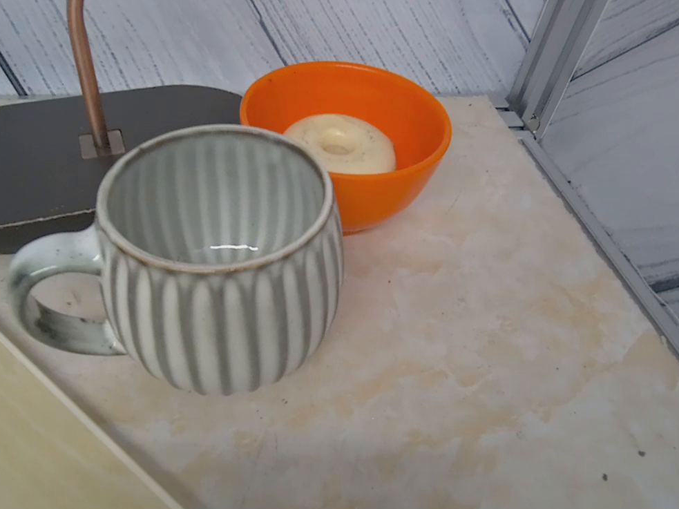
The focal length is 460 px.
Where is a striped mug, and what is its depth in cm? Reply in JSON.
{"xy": [220, 280], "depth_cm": 14.2}
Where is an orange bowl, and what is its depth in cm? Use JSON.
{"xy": [412, 186], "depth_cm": 24.1}
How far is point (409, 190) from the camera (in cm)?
24.4
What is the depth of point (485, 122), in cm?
36.4
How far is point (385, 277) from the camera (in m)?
0.251
